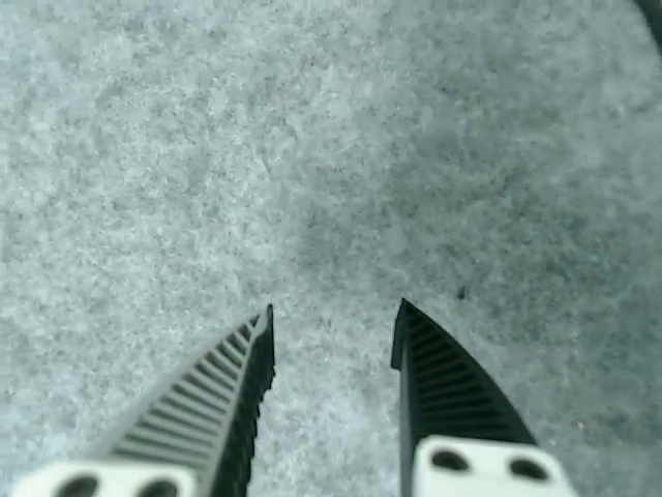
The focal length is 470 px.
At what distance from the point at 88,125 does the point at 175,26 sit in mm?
45

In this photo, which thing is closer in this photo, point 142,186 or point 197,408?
point 197,408

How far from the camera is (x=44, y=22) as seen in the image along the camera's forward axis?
0.160 meters

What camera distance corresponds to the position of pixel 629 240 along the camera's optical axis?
135 millimetres

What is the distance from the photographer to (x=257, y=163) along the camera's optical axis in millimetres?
151

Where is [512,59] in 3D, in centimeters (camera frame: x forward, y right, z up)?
(13.7, 5.3, 5.5)

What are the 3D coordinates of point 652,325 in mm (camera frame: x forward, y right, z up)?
(135, 93, -22)

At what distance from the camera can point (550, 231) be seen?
13.8 centimetres

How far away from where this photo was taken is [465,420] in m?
0.083

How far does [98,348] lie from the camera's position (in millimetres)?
164

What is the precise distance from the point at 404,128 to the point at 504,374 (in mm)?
80

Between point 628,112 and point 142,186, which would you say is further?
point 142,186

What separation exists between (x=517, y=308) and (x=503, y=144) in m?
0.049

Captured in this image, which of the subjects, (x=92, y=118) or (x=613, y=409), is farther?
(x=92, y=118)

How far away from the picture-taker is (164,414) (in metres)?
0.084

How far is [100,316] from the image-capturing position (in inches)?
6.43

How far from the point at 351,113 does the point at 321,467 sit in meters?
0.114

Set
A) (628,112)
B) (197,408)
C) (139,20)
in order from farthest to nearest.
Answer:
(139,20) → (628,112) → (197,408)

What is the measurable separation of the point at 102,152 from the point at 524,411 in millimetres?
160

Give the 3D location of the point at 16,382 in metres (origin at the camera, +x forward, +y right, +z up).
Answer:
(0.171, -0.115, -0.049)

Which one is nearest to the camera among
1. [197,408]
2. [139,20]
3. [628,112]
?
[197,408]

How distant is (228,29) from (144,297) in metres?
0.093

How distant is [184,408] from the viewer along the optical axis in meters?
0.085
